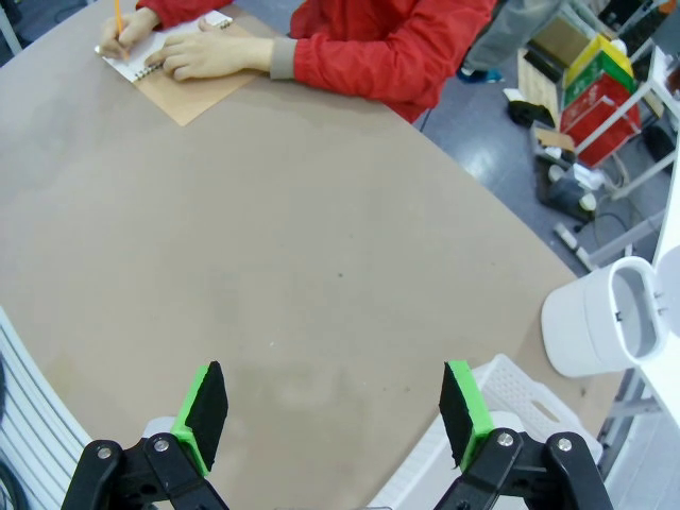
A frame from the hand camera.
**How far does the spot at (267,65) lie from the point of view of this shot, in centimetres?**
Somewhere near 49.9 centimetres.

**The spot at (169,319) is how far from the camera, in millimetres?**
The camera is 400 millimetres from the spot at (169,319).

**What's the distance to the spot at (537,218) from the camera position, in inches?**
65.8 inches, roughly.

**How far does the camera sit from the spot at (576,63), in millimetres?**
The depth is 2062 millimetres.

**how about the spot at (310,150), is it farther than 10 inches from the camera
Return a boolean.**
True

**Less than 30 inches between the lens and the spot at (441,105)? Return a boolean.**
False

